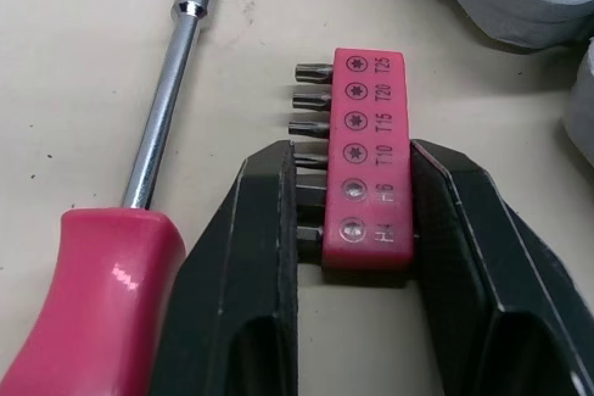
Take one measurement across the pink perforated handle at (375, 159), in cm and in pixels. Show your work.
True size ≈ 1.5 cm
Edges: (329, 159), (408, 159)
Size in pixels = 408 - 329 = 79 px
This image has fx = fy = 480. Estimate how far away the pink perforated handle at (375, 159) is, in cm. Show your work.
Distance = focal length × true size / size in pixels = 480 × 1.5 / 79 = 9.1 cm
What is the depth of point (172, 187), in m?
0.10
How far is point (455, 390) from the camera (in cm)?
6.9
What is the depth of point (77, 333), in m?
0.07
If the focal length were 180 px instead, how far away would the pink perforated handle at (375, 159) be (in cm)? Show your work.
Distance = focal length × true size / size in pixels = 180 × 1.5 / 79 = 3.4 cm
